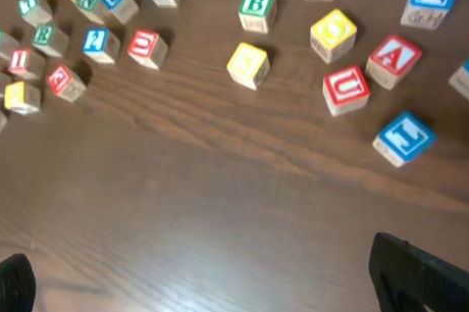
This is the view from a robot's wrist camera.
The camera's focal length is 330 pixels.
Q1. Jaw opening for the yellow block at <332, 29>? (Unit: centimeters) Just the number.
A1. 3.0

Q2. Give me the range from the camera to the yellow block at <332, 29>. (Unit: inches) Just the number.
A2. 11.8

